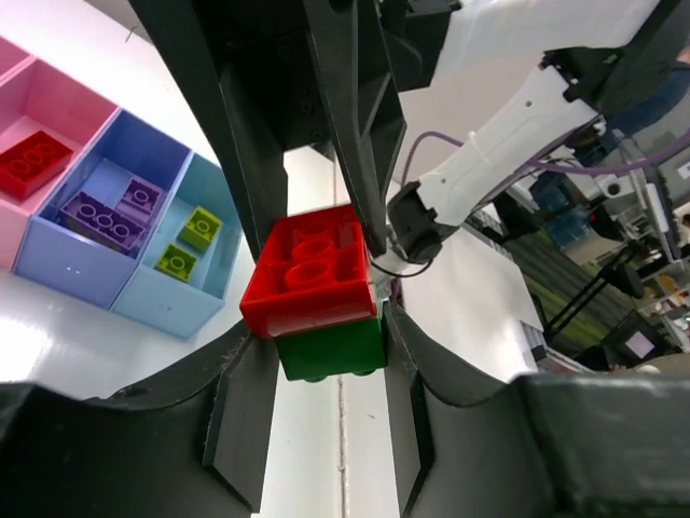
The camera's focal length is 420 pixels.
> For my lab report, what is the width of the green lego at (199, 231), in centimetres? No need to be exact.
Maybe 3 centimetres.
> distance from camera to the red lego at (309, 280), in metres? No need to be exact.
I'd say 0.11 metres.
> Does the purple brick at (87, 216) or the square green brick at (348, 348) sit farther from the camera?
The more distant is the purple brick.
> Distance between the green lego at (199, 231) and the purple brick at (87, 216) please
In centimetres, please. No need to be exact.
roughly 11 centimetres
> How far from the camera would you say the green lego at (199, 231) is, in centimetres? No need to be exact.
Its depth is about 45 centimetres.
